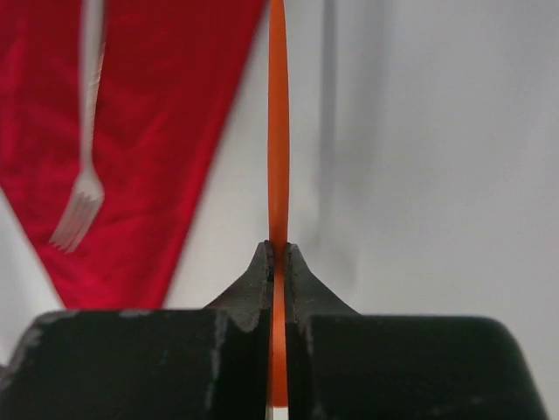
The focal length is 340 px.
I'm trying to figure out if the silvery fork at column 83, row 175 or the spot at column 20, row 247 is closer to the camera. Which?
the silvery fork at column 83, row 175
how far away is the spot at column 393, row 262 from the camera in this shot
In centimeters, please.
19.8 centimeters
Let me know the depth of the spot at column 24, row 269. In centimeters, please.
33.9 centimeters
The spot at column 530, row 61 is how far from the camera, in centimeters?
14.5 centimeters
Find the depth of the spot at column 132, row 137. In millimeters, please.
231 millimeters
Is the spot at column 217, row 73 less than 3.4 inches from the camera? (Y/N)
N
